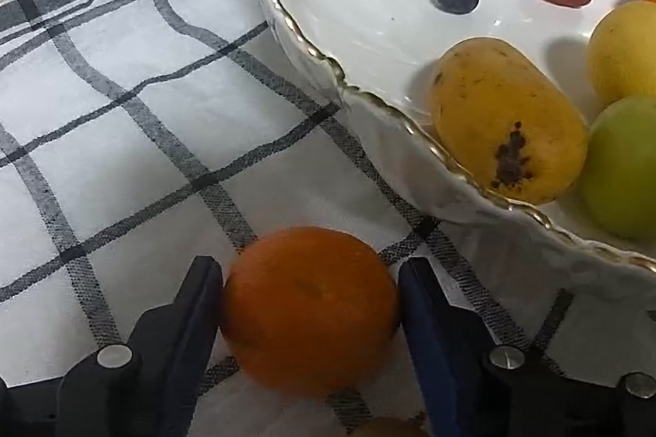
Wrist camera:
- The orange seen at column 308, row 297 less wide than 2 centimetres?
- Nope.
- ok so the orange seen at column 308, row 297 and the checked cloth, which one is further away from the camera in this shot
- The checked cloth.
